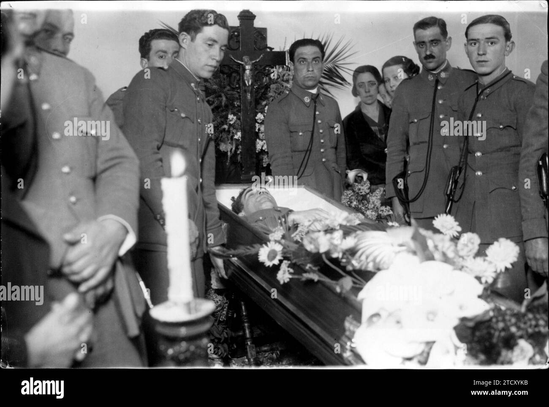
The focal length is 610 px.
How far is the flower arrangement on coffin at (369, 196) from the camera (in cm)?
338.9
